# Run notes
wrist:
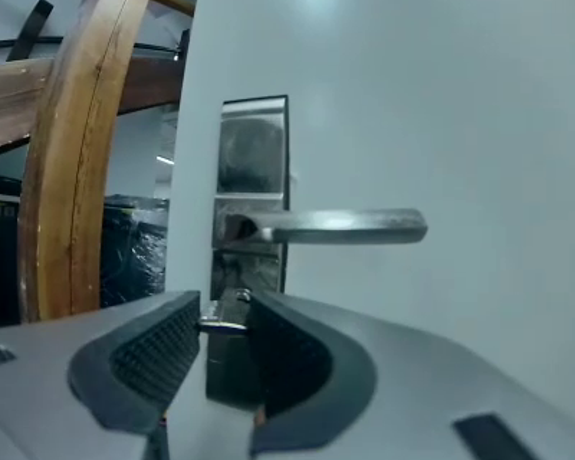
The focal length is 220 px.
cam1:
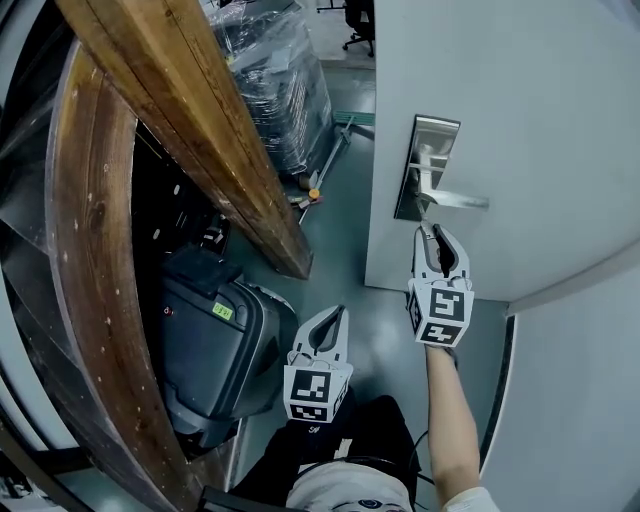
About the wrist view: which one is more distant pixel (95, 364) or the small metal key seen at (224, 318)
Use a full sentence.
Of pixel (95, 364) and the small metal key seen at (224, 318), the more remote from the camera is the small metal key seen at (224, 318).
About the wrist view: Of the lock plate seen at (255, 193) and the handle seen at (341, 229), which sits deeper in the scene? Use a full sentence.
Comparing the handle seen at (341, 229) and the lock plate seen at (255, 193), the more distant object is the lock plate.
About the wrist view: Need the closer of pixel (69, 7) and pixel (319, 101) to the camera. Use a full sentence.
Depth-wise, of pixel (69, 7) and pixel (319, 101), the nearer is pixel (319, 101).
